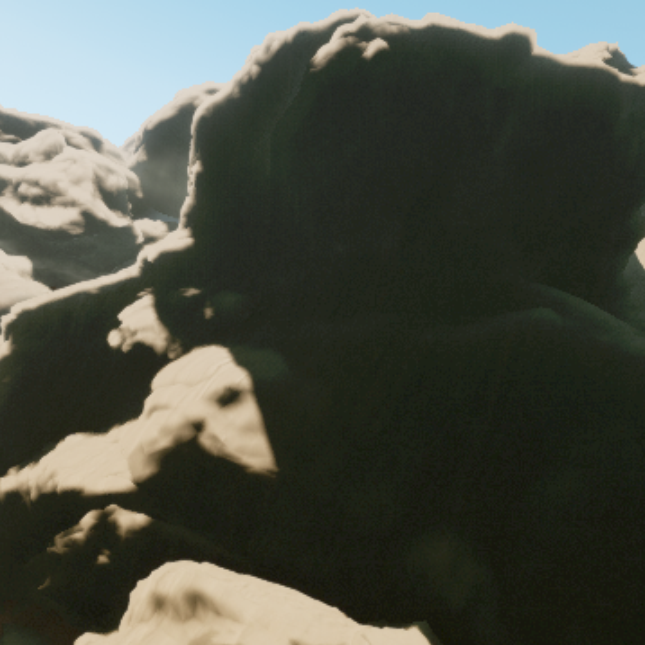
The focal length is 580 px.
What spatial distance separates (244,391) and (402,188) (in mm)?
16946

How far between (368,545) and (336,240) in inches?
805

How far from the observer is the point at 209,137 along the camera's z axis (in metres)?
41.1

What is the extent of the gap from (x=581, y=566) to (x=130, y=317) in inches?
1117

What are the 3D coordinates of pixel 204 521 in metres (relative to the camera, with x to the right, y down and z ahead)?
(-6.47, 10.50, 32.44)

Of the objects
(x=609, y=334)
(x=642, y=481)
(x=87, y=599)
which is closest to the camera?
(x=642, y=481)

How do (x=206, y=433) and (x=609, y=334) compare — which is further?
(x=609, y=334)

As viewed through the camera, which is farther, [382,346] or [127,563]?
[382,346]

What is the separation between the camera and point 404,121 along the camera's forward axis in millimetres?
36491

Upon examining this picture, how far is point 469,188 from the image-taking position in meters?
39.2

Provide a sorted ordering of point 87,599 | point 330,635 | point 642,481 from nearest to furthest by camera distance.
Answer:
point 330,635
point 642,481
point 87,599

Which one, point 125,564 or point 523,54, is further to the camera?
point 523,54

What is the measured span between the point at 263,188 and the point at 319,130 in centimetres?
662

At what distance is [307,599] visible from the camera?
25.3 m

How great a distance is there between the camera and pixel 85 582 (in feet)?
98.5

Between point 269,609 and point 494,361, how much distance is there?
63.3 ft

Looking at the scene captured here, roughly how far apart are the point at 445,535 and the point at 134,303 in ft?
78.5

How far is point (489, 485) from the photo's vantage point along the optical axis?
33331 millimetres

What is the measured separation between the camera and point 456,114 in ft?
125

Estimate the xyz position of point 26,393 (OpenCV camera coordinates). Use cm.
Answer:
(-1972, 454, 3797)

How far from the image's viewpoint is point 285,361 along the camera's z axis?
3625 centimetres

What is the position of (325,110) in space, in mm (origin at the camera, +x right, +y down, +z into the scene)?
(145, -13733, 35736)

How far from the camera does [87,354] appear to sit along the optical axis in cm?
3875
